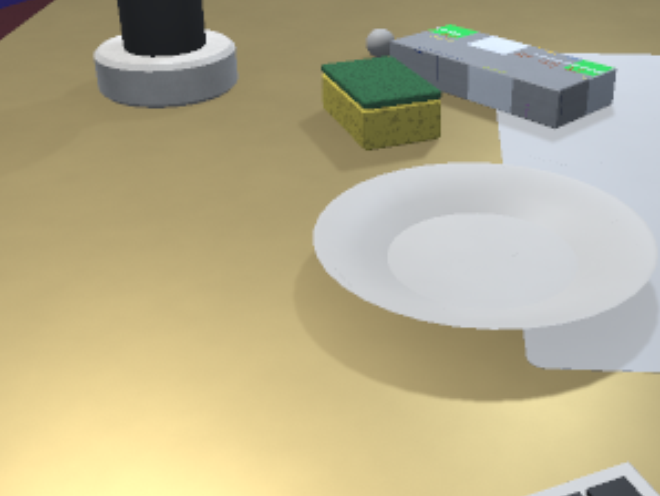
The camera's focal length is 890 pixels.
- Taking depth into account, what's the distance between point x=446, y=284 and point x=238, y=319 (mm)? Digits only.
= 106
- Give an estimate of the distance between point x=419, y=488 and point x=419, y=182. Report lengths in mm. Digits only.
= 235
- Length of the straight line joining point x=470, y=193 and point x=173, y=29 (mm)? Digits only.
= 294
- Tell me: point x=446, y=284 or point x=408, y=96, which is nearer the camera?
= point x=446, y=284
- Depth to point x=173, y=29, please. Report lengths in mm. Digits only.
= 690
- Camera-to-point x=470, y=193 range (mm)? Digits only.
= 528
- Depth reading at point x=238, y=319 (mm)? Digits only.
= 439
